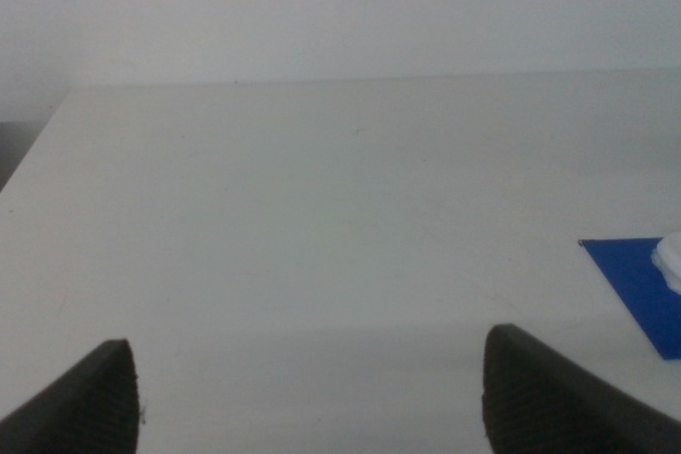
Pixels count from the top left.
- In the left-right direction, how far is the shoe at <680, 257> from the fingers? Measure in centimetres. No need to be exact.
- 22 cm to the right to line up with the shoe at <680, 257>.
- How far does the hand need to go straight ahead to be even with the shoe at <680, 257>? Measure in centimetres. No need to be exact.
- Estimated 20 cm.
